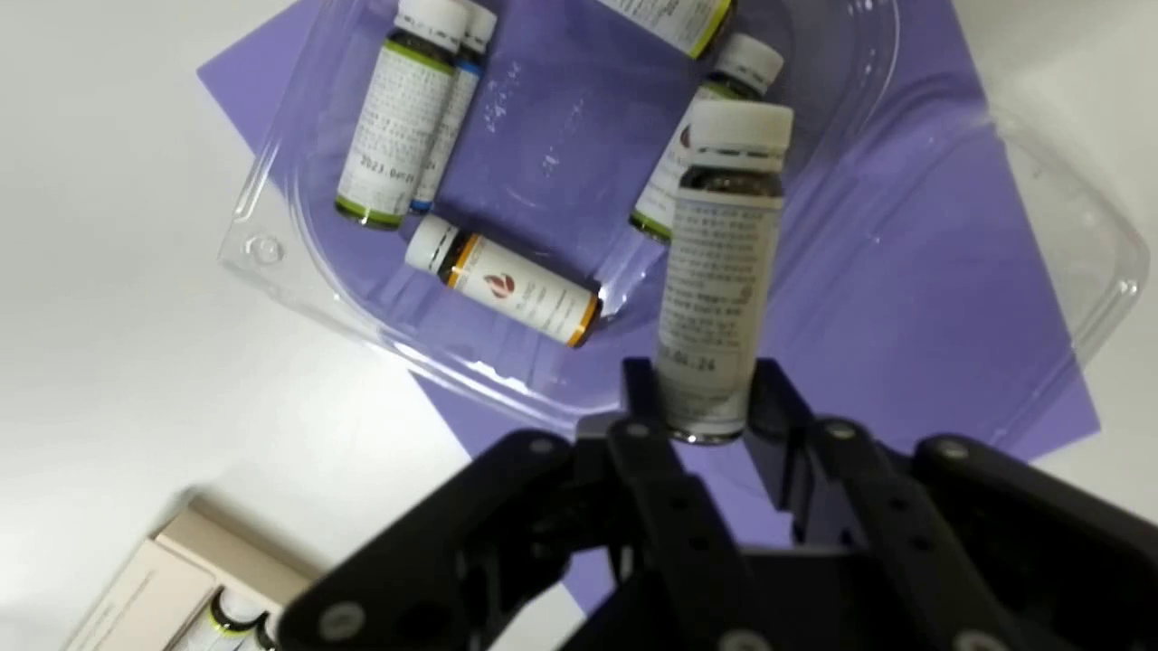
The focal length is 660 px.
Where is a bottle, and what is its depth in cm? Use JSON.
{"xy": [408, 93], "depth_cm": 21.9}
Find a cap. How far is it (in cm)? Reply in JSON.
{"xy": [749, 61], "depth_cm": 23.3}
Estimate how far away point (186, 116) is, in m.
0.257
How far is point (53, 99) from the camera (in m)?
0.253
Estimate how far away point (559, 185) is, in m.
0.264
